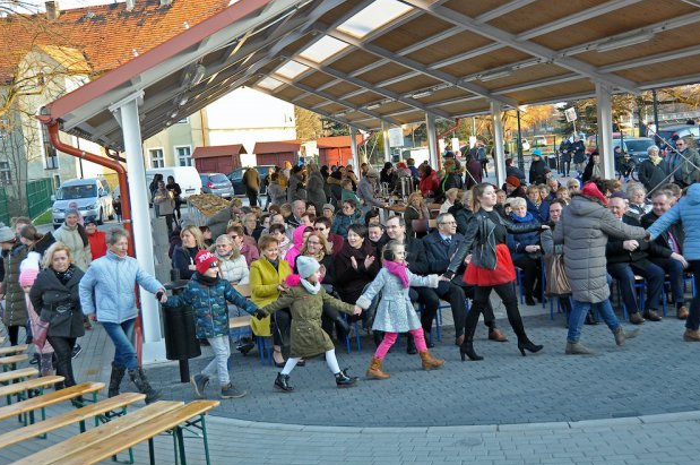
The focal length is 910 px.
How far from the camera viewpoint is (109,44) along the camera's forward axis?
4986 centimetres

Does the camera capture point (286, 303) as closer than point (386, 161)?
Yes

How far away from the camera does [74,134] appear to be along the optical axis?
1209 cm

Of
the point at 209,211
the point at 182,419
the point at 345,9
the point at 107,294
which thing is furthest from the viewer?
the point at 209,211

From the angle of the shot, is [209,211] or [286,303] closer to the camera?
[286,303]

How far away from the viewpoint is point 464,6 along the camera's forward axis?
616 inches

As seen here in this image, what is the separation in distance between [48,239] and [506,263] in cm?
618

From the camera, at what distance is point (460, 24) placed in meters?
16.2

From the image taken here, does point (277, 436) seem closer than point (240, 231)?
Yes

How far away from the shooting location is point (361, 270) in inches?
408

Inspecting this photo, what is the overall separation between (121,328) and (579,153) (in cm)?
2489

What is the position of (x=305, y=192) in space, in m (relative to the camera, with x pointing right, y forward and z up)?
(-1.07, 22.02, 0.96)

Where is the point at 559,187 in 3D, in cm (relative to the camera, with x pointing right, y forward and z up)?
(330, 1427, 71)

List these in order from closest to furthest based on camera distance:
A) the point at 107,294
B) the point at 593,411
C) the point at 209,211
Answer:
1. the point at 593,411
2. the point at 107,294
3. the point at 209,211

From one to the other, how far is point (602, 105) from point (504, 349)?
8.39 m

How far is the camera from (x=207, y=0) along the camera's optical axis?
184 ft

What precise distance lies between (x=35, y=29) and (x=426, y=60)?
8397 mm

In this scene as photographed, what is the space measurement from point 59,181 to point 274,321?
162ft

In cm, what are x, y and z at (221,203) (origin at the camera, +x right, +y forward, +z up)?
(-326, 2292, 74)

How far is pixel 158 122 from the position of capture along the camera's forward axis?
2028 cm

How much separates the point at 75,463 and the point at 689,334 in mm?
6471

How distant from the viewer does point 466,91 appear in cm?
2278

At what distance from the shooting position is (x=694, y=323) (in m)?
9.17
